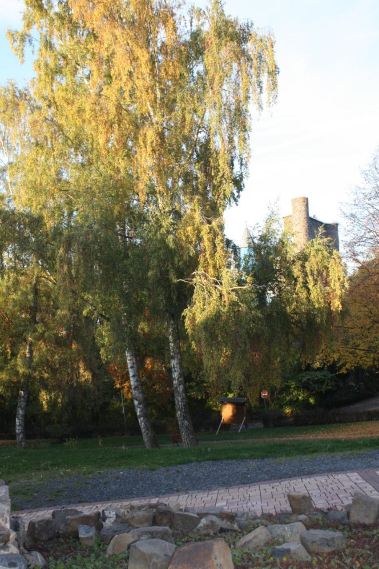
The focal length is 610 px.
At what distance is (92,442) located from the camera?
1153 inches

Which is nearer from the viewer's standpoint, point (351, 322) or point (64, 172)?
point (64, 172)

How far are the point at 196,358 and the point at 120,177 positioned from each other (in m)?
5.88

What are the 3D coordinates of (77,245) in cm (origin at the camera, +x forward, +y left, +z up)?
(1675, 307, 108)

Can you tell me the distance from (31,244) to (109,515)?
12.3 metres

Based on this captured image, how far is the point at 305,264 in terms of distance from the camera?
16297 millimetres

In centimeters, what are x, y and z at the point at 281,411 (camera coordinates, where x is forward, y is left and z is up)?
(3559, -533, -737)

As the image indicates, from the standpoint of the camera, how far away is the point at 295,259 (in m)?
16.6

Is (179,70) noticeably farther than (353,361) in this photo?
No

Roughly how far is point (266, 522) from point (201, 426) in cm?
2867

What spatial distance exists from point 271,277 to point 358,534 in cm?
1086

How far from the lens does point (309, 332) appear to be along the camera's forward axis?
56.8 ft

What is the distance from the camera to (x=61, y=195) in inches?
762

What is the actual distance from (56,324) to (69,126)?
7.31 m

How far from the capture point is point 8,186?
84.6 ft

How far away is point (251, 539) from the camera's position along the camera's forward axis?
6.13 meters

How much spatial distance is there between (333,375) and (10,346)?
21402mm

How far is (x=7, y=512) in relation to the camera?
5.79 m

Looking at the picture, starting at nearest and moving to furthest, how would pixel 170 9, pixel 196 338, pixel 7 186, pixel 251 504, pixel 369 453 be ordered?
pixel 251 504
pixel 369 453
pixel 196 338
pixel 170 9
pixel 7 186

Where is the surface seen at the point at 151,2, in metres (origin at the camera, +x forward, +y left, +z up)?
(18.38, 1.13, 8.46)

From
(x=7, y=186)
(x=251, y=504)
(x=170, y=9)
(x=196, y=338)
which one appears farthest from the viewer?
(x=7, y=186)

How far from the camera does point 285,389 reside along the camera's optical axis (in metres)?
37.7

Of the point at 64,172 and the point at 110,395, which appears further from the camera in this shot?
the point at 110,395
